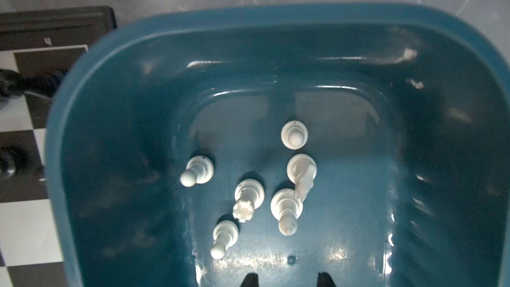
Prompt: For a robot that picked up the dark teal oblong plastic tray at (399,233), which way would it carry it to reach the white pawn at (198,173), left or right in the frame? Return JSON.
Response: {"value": "left"}

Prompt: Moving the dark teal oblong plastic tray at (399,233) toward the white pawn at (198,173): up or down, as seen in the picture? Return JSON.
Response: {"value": "up"}

